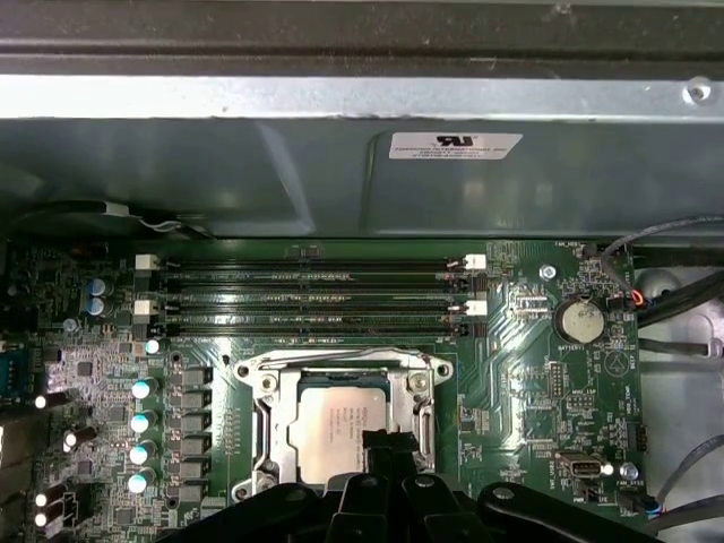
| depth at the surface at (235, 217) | 19.3 centimeters |
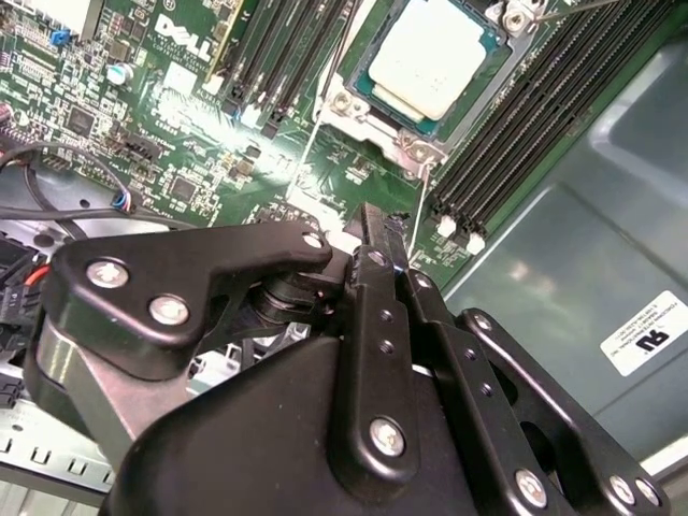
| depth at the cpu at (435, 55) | 19.1 centimeters |
